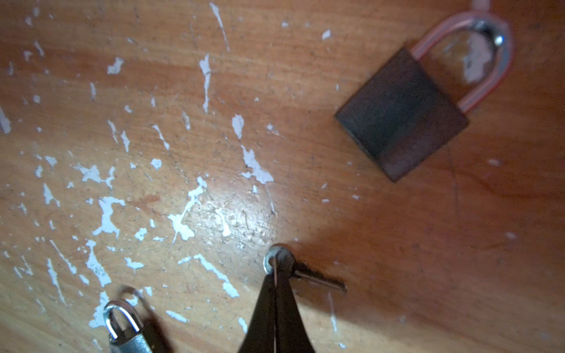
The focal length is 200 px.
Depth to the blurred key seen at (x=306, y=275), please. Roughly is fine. 10 cm
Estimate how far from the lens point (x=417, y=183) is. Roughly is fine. 8 cm
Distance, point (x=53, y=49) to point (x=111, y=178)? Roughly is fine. 7 cm
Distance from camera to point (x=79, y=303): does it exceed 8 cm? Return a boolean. True
